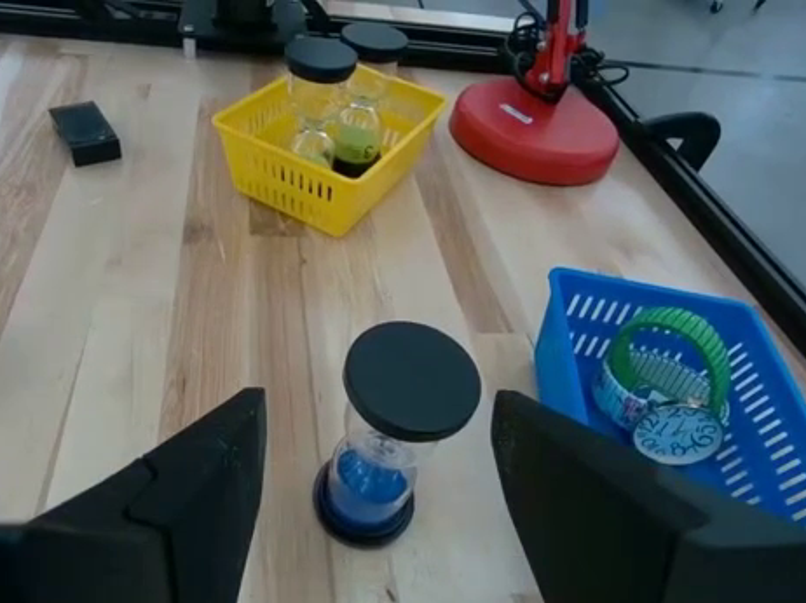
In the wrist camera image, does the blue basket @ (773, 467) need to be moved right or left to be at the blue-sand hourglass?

left

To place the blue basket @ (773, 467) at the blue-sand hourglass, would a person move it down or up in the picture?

up

